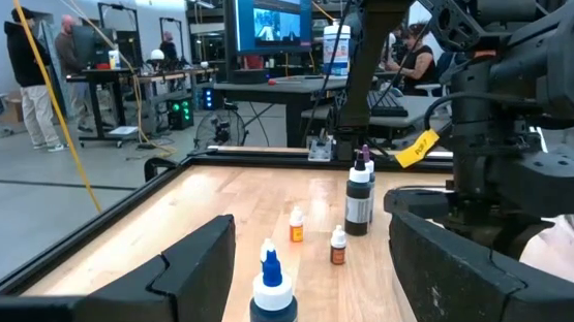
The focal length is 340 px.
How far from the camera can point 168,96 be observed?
4.369 metres

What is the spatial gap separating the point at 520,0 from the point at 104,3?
508.2cm

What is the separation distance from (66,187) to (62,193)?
134 mm

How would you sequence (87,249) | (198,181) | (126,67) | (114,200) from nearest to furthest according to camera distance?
(87,249) → (198,181) → (114,200) → (126,67)

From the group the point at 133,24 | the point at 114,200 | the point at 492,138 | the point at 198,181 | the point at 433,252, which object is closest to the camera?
the point at 433,252

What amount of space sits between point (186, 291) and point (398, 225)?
0.207 ft

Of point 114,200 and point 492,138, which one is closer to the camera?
point 492,138

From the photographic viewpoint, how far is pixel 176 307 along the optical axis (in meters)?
0.060

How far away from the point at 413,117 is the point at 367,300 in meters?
0.770

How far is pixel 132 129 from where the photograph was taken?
375.0 centimetres

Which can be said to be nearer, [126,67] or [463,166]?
[463,166]

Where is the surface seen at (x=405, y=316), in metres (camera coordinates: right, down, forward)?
(0.116, 0.152, 0.327)

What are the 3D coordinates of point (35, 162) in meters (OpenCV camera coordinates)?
(-2.606, 0.016, 3.377)

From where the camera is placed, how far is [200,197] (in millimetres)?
604

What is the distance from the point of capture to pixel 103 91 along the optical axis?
3.830 metres

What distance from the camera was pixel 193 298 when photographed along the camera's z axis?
0.224 feet

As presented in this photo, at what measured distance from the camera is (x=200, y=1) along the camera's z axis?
16.166 ft

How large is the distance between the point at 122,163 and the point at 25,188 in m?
0.810

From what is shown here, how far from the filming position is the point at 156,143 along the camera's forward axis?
3.757 meters

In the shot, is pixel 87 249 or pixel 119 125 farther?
pixel 119 125

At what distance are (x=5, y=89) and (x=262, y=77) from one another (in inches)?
207.73

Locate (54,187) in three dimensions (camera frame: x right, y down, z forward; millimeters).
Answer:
(-1955, 222, 2742)

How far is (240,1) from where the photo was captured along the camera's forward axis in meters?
1.153
